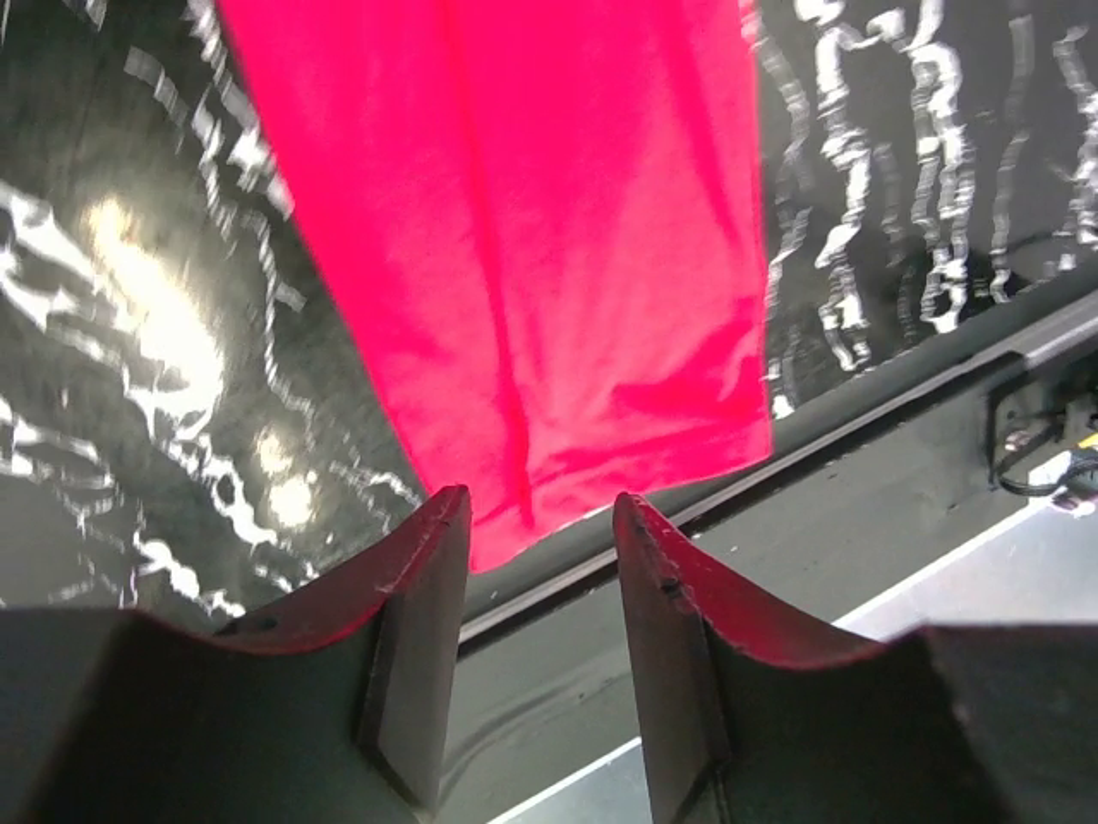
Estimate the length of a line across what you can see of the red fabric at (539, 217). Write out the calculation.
True size: about 17.5 cm
Opposite edges: (333, 293), (755, 139)
Apparent size = sqrt((755 - 333)^2 + (293 - 139)^2) = 449 px
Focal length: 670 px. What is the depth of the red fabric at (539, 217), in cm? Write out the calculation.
Depth = focal length * true size / apparent size = 670 * 17.5 / 449 = 26.1 cm
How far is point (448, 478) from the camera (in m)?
0.272
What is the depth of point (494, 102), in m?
0.225
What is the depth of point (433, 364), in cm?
25.6
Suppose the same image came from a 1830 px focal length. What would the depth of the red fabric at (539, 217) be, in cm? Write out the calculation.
Depth = focal length * true size / apparent size = 1830 * 17.5 / 449 = 71.3 cm
